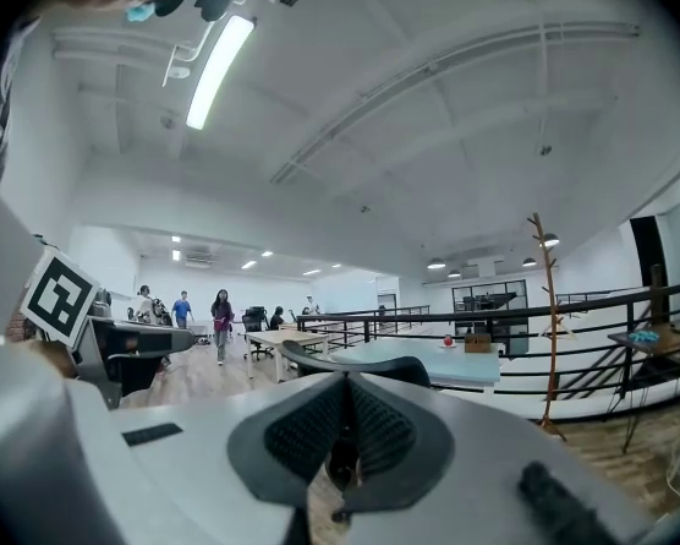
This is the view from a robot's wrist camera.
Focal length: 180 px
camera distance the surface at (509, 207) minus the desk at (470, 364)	303 centimetres
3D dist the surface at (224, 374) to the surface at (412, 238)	677 centimetres
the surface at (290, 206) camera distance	360 centimetres
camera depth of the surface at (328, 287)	680 centimetres
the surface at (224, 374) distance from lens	291 centimetres
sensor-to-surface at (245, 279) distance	713 centimetres
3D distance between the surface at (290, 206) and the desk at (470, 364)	376 centimetres
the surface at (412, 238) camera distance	639 centimetres
